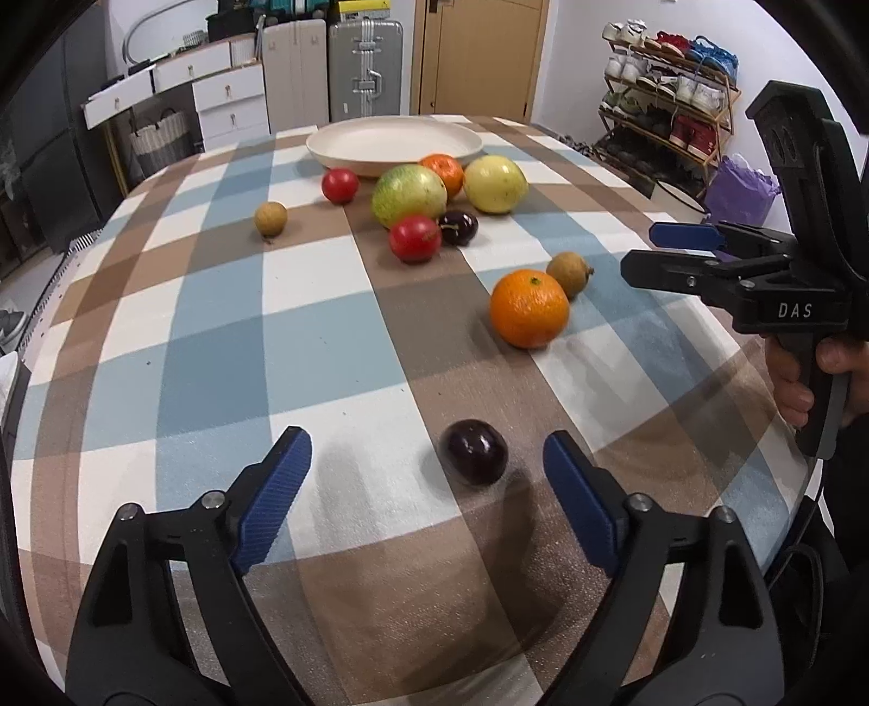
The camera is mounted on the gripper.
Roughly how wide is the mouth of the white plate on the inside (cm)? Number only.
18.8
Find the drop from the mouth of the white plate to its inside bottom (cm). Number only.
2.4
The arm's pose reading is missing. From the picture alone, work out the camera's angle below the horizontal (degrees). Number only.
52
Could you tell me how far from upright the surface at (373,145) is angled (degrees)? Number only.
86
